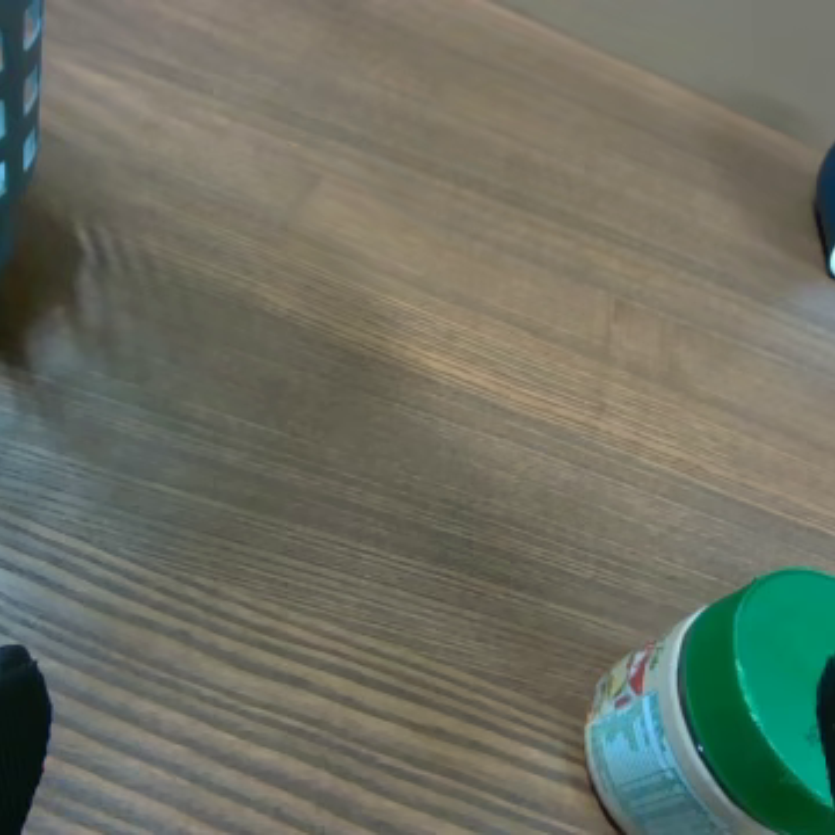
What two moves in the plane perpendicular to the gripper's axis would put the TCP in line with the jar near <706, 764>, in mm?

To line the gripper up with the jar near <706, 764> in its own frame, it should move 68 mm right and 88 mm down.

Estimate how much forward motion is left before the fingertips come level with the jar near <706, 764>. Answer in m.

Projected onto the approach axis, the distance from the fingertips to the jar near <706, 764> comes to 0.060 m.

